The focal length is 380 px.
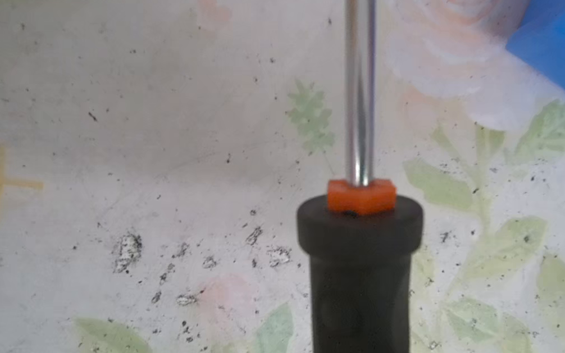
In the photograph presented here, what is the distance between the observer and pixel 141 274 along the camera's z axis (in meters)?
0.200

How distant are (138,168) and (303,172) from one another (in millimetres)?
77

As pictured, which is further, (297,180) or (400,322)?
(297,180)

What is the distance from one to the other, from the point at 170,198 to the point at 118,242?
0.030 metres

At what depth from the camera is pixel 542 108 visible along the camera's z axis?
0.196m

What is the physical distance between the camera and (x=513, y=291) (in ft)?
0.651

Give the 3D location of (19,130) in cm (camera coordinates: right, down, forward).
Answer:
(-11.2, -1.9, 19.9)

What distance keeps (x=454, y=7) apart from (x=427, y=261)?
133mm

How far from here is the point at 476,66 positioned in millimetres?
196

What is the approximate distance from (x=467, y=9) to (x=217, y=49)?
135 mm

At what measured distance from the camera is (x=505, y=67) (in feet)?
0.641

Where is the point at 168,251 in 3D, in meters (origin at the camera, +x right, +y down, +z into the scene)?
(-0.052, 0.034, 0.199)

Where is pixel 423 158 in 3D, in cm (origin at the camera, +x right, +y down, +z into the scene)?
(7.8, -0.9, 19.7)

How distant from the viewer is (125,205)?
7.84 inches

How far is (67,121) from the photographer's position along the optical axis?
0.652 ft

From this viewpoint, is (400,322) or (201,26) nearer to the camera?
(400,322)

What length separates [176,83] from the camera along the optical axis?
0.198 metres

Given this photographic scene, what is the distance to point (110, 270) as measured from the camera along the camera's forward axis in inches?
7.87

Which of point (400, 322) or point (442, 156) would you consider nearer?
point (400, 322)

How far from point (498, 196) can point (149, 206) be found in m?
0.185
